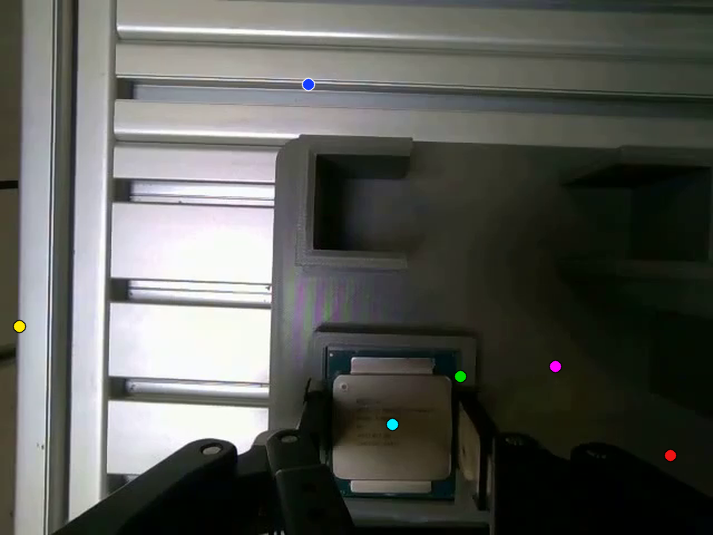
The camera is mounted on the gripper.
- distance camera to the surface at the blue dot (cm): 17.0
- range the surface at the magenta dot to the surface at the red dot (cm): 5.7
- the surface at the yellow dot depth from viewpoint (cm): 17.3
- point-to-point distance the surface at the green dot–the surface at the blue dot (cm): 12.5
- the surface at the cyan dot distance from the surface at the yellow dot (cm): 15.1
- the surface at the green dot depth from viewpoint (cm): 16.0
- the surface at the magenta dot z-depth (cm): 16.6
